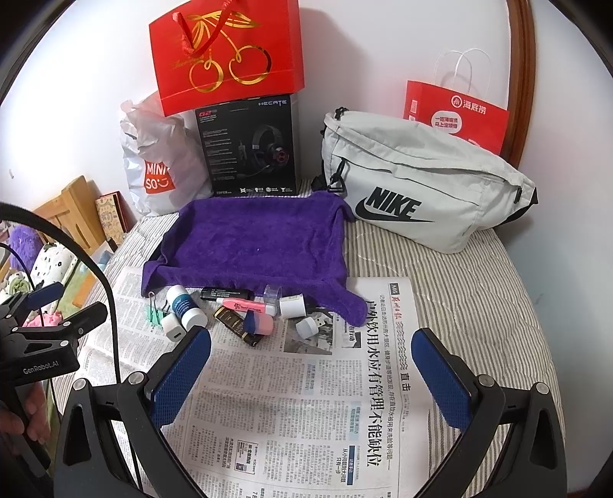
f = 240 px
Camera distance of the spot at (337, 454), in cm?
18.5

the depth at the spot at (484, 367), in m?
0.231

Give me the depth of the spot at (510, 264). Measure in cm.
35.9

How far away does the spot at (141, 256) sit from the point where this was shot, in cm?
41.7

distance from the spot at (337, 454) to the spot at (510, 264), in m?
0.463

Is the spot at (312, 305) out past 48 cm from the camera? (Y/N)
N.

